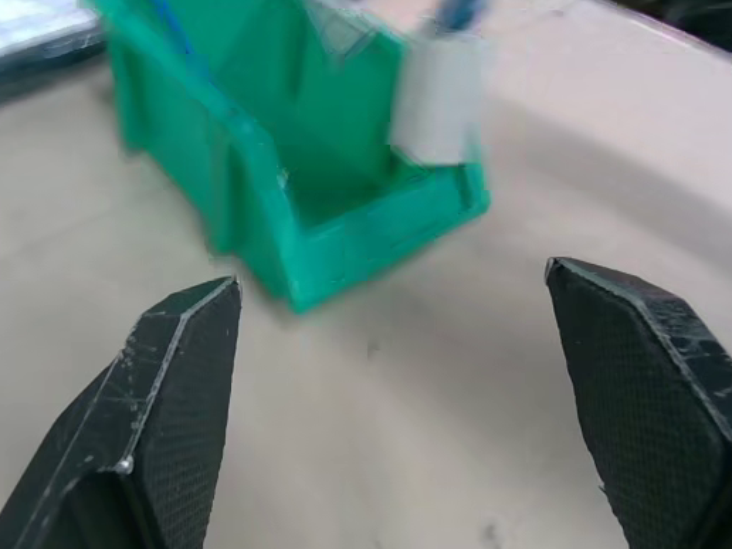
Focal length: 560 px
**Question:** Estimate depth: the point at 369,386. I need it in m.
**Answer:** Along the camera's viewing axis, the point at 369,386 is 0.211 m out.

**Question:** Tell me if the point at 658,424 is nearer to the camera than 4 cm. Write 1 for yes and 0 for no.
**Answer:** 0

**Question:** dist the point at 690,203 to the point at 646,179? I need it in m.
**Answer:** The distance from the point at 690,203 to the point at 646,179 is 0.029 m.

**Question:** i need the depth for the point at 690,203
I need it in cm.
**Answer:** Looking through the camera, the point at 690,203 is about 34.7 cm away.

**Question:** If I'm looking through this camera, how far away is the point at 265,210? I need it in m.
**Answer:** The range from the camera to the point at 265,210 is 0.210 m.

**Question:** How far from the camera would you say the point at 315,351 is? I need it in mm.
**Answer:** The camera sees the point at 315,351 at a depth of 217 mm.

